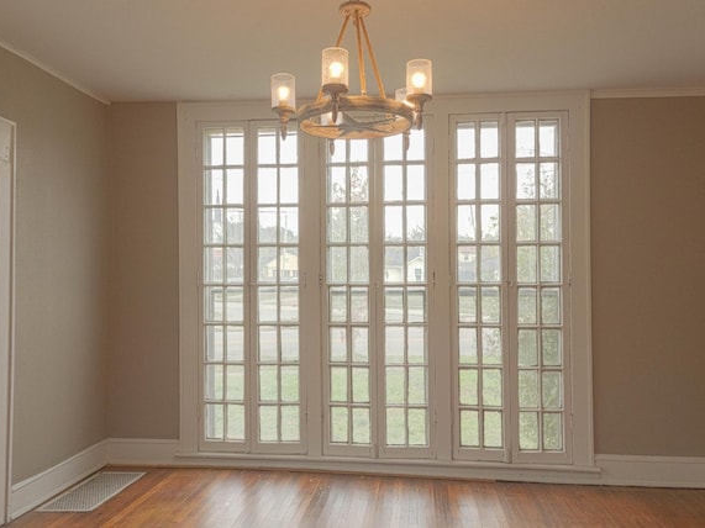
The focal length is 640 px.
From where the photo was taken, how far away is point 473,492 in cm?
413

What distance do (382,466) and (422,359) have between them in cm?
81

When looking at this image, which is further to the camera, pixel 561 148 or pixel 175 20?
pixel 561 148

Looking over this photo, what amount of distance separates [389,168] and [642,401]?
2.34m

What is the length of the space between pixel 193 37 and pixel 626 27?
2255mm

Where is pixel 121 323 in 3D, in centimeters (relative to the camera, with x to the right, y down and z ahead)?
(-169, 44, 467)

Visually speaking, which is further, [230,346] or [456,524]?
[230,346]

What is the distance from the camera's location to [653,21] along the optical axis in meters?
3.20

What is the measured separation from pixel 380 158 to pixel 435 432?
1954mm

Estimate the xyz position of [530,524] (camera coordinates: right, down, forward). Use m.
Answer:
(1.00, 1.47, 3.59)

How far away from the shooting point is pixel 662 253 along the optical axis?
4319 mm

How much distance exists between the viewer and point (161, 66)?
12.7ft

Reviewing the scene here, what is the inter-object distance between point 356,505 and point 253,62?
2735 mm

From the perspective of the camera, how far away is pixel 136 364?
4.66 meters

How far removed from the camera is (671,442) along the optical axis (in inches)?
170

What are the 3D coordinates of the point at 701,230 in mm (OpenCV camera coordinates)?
(2344, -228, 4297)

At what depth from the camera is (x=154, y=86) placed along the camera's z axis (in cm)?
430

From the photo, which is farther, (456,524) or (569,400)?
(569,400)

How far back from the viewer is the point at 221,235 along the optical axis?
4.64 metres

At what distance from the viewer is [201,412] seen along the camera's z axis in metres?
4.62

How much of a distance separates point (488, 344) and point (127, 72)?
297cm
